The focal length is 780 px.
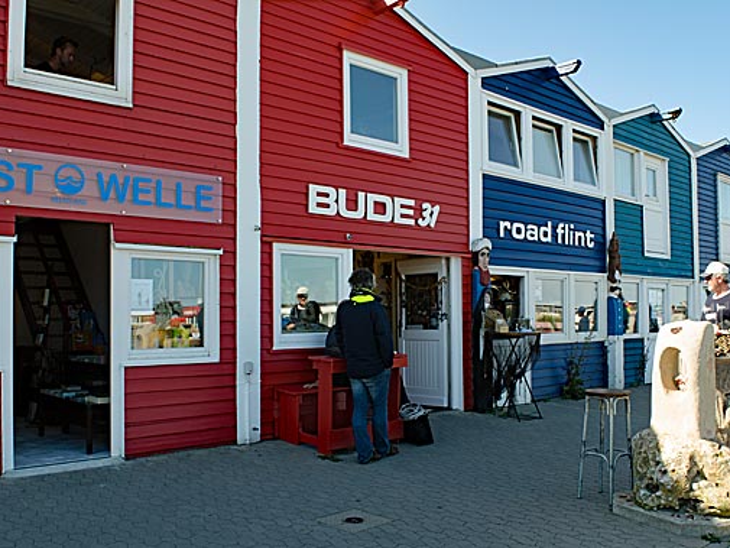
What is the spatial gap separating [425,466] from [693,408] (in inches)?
107

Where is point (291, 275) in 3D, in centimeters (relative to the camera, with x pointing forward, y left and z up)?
(864, 82, -2)

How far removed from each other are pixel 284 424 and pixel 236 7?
4.40 metres

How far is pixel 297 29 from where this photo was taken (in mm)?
8748

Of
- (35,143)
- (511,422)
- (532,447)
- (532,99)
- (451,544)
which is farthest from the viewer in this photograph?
(532,99)

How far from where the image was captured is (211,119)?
26.0 feet

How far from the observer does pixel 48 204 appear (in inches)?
264

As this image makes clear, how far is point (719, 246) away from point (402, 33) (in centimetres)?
1108

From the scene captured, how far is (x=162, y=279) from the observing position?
756cm

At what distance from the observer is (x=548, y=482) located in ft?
22.2

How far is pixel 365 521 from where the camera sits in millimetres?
5485

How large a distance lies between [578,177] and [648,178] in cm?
282

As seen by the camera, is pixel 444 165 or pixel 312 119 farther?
pixel 444 165

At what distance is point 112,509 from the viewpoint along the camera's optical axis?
5.59 m

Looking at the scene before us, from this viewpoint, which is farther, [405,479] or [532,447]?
[532,447]

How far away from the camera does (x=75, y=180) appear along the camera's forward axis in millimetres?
6883

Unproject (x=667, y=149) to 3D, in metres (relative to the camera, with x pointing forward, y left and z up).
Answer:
(15.95, -6.14, 2.53)

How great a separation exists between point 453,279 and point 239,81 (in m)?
4.12

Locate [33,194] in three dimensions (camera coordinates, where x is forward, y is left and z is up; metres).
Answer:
(6.64, 2.83, 0.68)

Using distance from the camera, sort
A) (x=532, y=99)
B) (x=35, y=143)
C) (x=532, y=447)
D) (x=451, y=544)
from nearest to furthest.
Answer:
(x=451, y=544) → (x=35, y=143) → (x=532, y=447) → (x=532, y=99)

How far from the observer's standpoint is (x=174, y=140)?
7.60 m

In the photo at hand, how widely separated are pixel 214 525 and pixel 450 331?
230 inches
